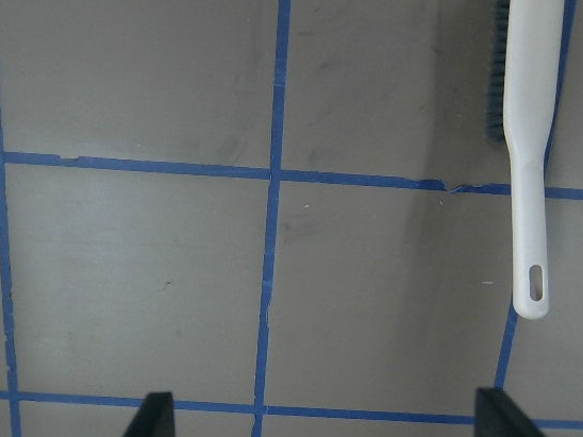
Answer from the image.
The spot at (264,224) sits 45.3 cm from the camera.
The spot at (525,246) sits 38.1 cm from the camera.
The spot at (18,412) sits 49.8 cm from the camera.
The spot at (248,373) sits 48.9 cm from the camera.
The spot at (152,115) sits 42.9 cm from the camera.
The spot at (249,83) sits 42.4 cm from the camera.
